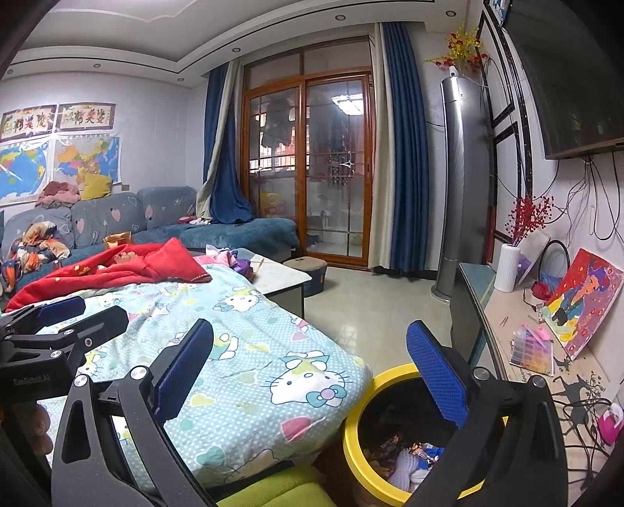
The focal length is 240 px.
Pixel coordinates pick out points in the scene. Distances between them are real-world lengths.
- line length the spot at pixel (305, 330) to the spot at pixel (128, 125): 3.43 meters.
- depth of the spot at pixel (128, 125): 2.09 meters.
- more remote of the spot at pixel (472, 248) and the spot at pixel (383, 434): The spot at pixel (472, 248).
- extra depth of the spot at pixel (275, 67) over the spot at pixel (305, 330): 1.94 meters.
- proximity winner the spot at pixel (445, 337) vs the spot at pixel (361, 190): The spot at pixel (445, 337).
- measured distance the spot at pixel (472, 248) to the spot at pixel (361, 190): 1.27 meters.
- the spot at pixel (445, 337) to the spot at pixel (275, 67) dist: 3.39 meters.
